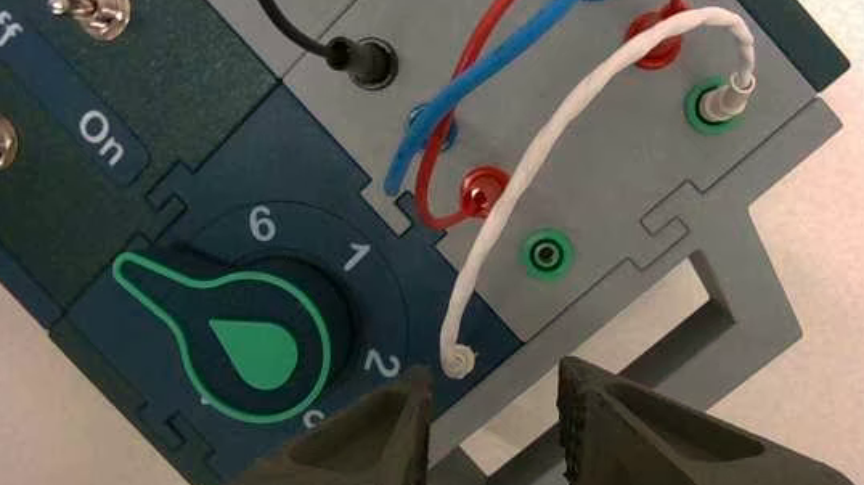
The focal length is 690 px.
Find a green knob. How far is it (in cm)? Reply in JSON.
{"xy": [248, 346], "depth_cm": 18.0}
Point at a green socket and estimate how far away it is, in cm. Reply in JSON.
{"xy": [696, 116], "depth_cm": 17.4}
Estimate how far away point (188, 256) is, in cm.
19.1
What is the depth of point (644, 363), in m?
0.206
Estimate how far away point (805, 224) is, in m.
0.259
